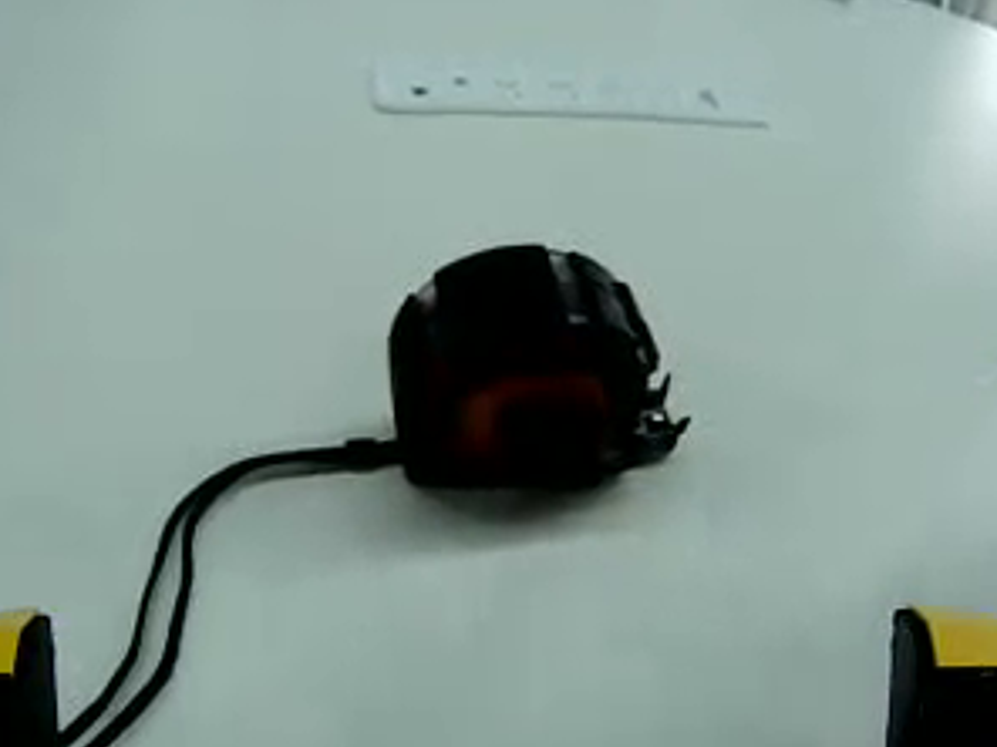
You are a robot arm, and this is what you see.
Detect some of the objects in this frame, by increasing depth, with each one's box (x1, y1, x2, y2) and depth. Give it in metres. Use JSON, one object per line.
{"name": "black tape measure", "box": [391, 246, 690, 491], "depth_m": 0.208}
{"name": "white power strip", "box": [371, 61, 768, 128], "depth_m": 0.474}

